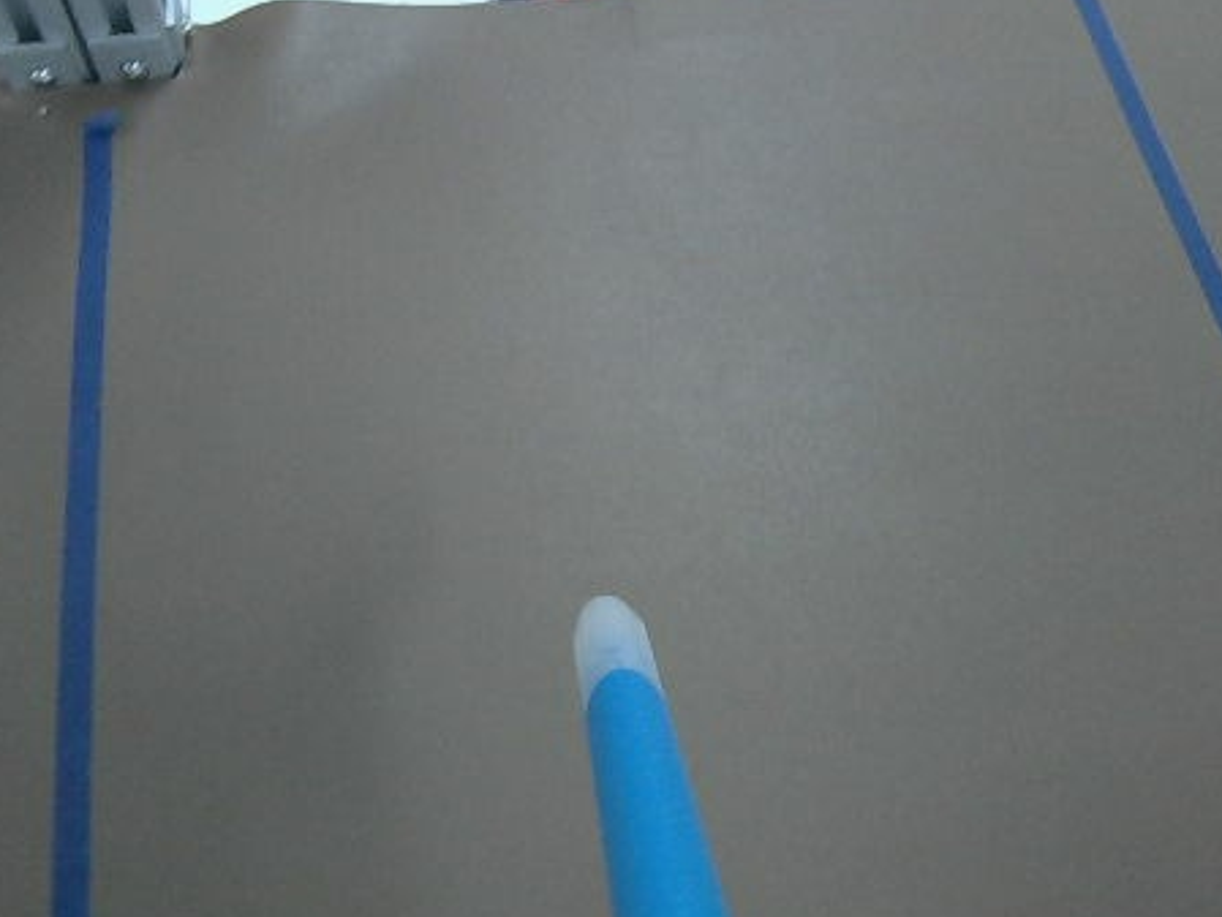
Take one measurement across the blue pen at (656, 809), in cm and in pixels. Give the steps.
Actual size ≈ 1.4 cm
Endpoints: (603, 823), (693, 800)
Apparent size = √((693 − 603)² + (823 − 800)²) = 93 px
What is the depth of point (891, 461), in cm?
41.9
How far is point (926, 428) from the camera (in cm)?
42.6
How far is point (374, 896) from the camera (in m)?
0.345
